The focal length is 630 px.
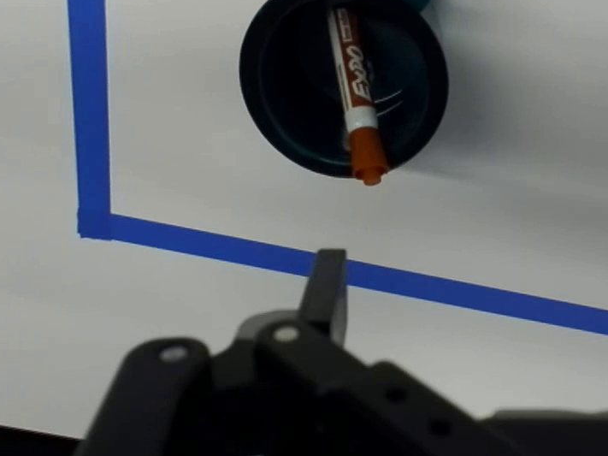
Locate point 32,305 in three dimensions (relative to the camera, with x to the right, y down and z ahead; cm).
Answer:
(-21.6, 6.2, 54.7)

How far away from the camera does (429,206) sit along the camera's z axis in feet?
1.425

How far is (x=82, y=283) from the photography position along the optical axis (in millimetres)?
525

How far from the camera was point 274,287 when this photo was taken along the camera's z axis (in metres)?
0.496

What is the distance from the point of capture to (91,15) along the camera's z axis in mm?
409

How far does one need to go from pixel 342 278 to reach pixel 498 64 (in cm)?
27.7

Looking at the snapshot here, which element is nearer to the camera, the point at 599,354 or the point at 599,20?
the point at 599,20

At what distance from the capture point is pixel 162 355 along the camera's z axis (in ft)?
0.365

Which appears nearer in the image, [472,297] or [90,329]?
[472,297]

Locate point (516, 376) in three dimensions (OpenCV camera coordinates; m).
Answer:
(0.174, 0.123, 0.501)

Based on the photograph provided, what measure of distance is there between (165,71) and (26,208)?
0.162m

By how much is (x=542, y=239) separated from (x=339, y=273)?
330 mm

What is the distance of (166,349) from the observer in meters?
0.112

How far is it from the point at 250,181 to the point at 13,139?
165 millimetres

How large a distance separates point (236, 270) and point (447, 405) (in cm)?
41.0

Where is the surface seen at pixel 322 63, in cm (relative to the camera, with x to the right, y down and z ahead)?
(1.2, -9.9, 37.6)

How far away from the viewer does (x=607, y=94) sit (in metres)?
0.370

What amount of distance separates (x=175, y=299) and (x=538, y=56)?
32.8 centimetres

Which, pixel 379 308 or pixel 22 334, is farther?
pixel 22 334

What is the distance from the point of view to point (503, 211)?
42.6 centimetres

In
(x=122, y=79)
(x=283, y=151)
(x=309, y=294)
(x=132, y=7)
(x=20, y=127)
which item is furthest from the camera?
(x=20, y=127)

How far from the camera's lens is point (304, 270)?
48.2 centimetres

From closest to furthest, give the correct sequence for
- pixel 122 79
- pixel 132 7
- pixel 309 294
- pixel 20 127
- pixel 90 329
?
pixel 309 294, pixel 132 7, pixel 122 79, pixel 20 127, pixel 90 329
